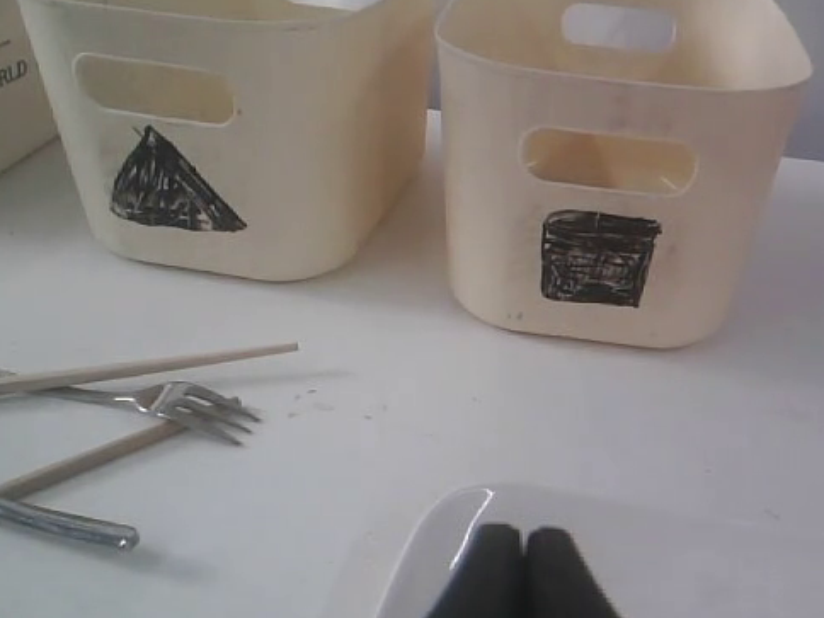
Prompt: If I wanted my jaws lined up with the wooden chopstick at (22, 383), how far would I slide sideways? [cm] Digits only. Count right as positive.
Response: -23.2

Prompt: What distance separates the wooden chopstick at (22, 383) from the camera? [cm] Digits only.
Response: 40.0

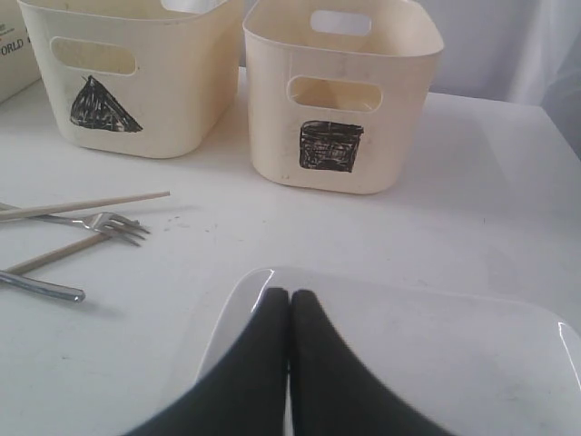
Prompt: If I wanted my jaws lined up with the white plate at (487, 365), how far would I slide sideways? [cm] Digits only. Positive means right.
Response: +13.6

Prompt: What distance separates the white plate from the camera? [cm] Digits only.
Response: 30.7

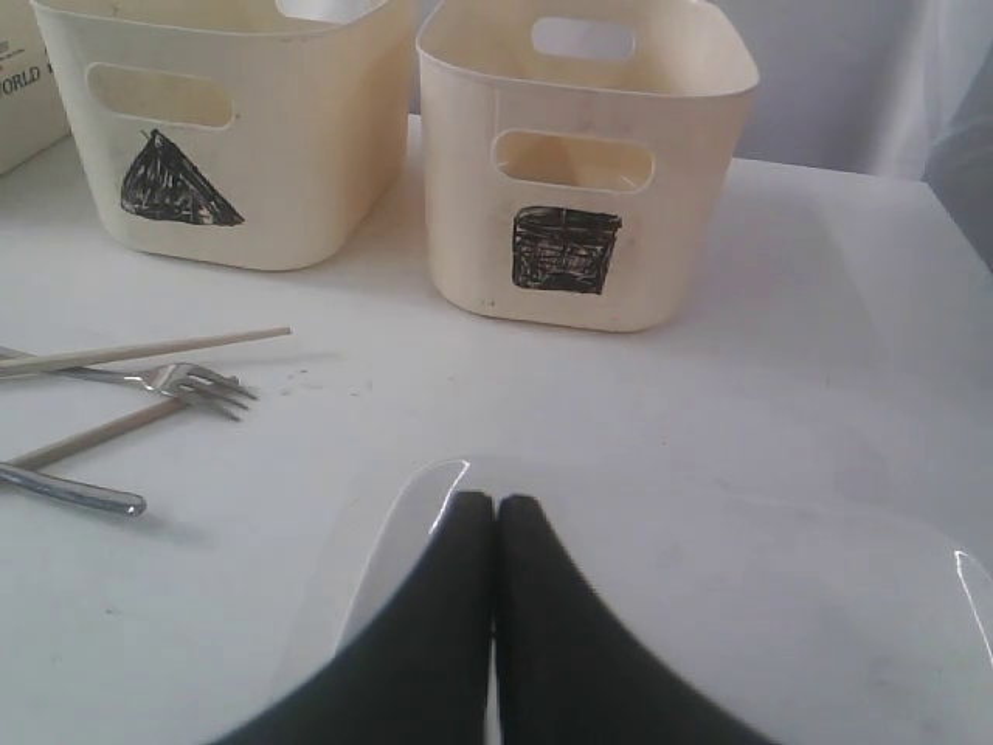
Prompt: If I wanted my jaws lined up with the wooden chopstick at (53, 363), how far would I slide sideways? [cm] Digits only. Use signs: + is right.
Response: -22.6

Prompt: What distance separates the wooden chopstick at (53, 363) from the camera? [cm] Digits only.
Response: 40.2

